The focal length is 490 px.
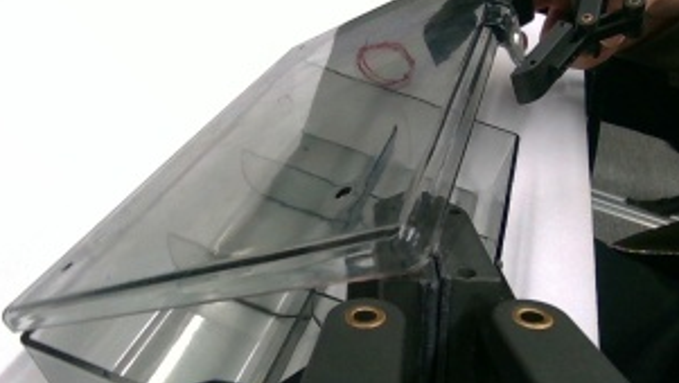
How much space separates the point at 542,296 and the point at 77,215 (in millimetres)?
218

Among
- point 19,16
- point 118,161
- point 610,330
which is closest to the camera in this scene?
point 118,161

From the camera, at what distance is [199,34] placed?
36.8cm

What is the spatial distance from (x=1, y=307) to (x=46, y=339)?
0.220 feet

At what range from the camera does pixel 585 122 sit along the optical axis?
1.160 ft

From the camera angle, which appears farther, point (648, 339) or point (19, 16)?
point (19, 16)

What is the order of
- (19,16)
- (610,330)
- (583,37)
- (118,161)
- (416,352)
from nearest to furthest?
1. (416,352)
2. (583,37)
3. (118,161)
4. (610,330)
5. (19,16)

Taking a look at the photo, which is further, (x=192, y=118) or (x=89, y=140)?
(x=192, y=118)

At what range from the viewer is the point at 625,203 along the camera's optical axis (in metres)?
1.309

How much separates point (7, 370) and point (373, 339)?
0.539 ft

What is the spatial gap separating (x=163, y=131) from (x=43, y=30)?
139mm

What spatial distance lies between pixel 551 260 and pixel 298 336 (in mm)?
138

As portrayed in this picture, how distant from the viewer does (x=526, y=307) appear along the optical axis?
0.072m

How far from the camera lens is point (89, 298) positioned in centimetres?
13.9

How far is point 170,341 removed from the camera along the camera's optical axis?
0.617 ft

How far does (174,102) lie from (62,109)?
5.9 cm

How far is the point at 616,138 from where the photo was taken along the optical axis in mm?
1583

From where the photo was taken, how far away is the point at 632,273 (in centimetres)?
33.3

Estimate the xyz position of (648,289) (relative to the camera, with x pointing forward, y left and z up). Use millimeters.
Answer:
(321, -214, -68)

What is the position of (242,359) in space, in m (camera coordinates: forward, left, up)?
(0.185, 0.036, -0.064)

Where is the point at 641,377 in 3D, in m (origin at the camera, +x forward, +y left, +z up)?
(0.257, -0.169, -0.104)

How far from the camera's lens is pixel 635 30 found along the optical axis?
0.760ft

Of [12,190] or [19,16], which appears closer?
[12,190]
